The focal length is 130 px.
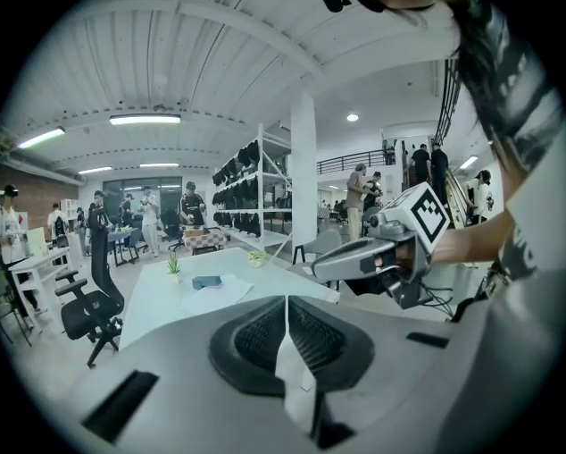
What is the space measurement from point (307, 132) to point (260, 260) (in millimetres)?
1690

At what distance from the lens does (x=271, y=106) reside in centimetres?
199.9

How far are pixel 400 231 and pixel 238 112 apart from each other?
3.115m

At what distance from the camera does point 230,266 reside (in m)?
0.657

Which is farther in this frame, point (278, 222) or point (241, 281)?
point (278, 222)

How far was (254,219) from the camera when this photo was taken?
1524mm

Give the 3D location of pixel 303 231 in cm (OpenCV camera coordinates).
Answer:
(26.9, 5.2, 170.7)

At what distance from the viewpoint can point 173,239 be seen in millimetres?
4056

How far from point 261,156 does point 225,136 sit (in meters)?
2.560

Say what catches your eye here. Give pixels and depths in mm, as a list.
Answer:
- paper [216,291]: 433 mm

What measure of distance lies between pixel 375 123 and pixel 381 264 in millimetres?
7704

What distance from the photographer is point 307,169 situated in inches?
62.50

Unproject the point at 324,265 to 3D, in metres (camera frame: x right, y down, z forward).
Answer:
(0.053, 0.050, 0.164)

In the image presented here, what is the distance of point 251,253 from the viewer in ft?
2.095

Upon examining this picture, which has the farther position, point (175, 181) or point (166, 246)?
point (175, 181)

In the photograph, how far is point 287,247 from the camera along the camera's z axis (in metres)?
2.929

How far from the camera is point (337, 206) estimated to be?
6.304 metres
